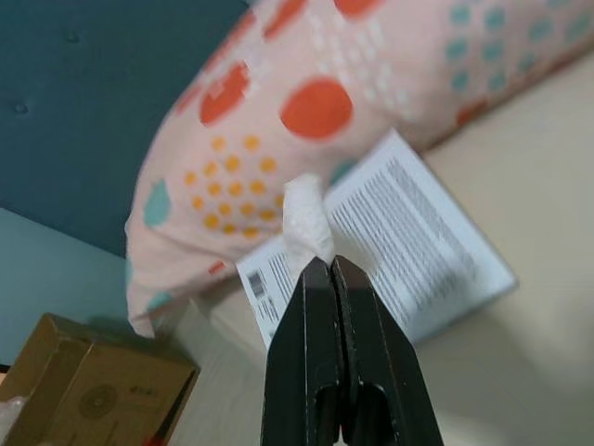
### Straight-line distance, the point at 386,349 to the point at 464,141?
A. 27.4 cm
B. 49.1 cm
A.

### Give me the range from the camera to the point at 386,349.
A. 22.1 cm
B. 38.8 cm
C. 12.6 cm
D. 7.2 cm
D.

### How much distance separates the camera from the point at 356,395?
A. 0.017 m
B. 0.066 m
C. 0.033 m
B.

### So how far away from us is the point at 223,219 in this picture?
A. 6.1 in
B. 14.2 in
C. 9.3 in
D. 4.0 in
B.

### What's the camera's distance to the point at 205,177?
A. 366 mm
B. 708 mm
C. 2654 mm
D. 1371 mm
A.

